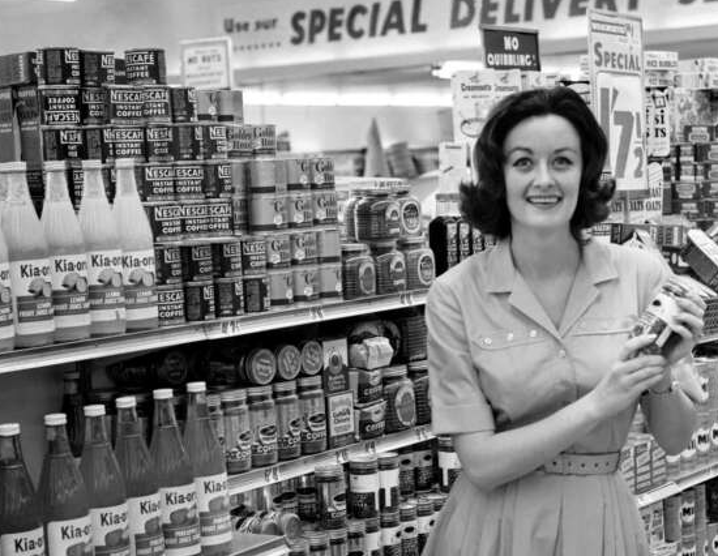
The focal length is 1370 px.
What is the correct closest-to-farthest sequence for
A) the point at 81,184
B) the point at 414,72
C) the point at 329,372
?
the point at 81,184 → the point at 329,372 → the point at 414,72

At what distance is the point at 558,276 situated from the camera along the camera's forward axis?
2742 mm

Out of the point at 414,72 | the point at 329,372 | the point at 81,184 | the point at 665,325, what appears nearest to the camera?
the point at 665,325

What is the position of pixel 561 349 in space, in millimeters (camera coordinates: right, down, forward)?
(400, 140, 2675)

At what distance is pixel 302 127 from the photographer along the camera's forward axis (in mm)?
23104

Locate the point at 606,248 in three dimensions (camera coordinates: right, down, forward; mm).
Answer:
(505, -61, 2771)

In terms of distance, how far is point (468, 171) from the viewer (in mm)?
4422

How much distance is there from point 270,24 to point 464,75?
12.4 meters

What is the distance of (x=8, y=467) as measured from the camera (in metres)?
2.62

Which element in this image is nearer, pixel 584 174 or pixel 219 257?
pixel 584 174

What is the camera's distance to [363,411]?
12.2 feet

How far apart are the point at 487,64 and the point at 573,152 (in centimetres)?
210

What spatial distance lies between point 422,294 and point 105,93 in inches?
45.0

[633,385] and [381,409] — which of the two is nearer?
[633,385]

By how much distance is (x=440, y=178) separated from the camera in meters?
4.49

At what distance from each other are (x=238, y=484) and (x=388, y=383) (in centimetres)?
65

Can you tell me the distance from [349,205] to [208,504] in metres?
1.15

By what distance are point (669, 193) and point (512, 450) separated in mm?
2677

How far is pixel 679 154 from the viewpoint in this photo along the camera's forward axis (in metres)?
5.04

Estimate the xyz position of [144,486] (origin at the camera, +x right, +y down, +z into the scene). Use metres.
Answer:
(-0.44, 0.43, 2.84)

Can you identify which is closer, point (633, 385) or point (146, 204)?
point (633, 385)

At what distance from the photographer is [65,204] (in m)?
2.81

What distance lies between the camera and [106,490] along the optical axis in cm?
275
